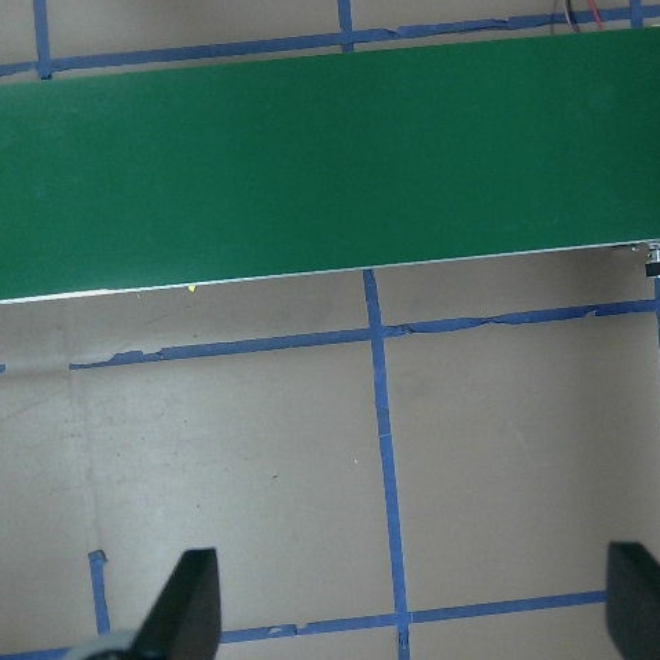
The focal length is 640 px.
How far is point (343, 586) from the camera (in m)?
0.533
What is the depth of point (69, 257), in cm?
43.9
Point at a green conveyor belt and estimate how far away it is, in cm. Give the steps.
Pixel: (358, 160)
Edges: (347, 54), (367, 265)
Span in pixels = √((367 - 347)² + (265 - 54)²) = 212 px
True span ≈ 14.8 cm
Depth = focal length × true span / span in pixels = 640 × 14.8 / 212 = 44.7 cm
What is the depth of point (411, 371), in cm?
52.7
